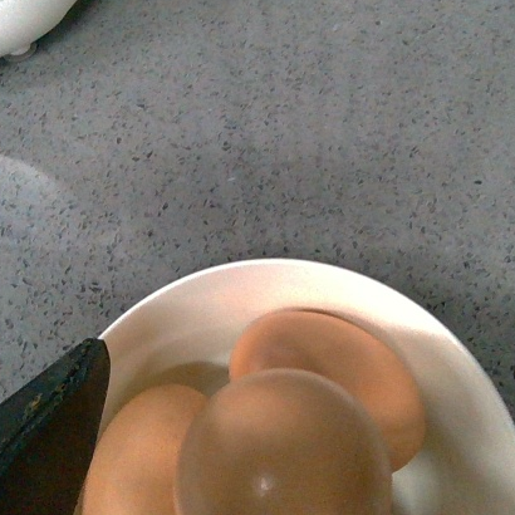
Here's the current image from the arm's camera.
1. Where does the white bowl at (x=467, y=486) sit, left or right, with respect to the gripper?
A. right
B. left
A.
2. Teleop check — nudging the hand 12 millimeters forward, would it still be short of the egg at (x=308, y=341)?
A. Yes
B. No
A.
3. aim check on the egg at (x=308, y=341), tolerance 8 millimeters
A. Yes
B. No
B.
